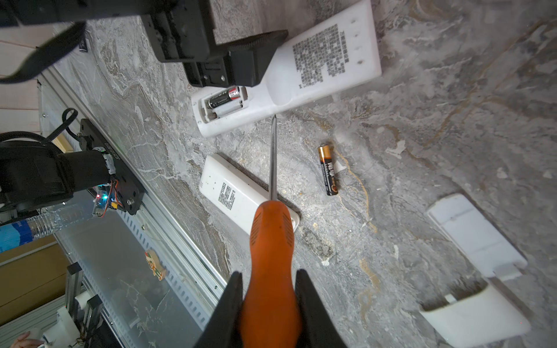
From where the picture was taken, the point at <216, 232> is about 273 mm away.
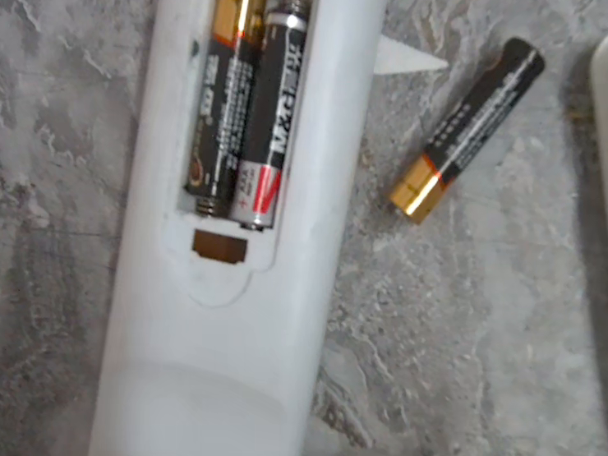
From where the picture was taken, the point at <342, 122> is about 115 mm away.
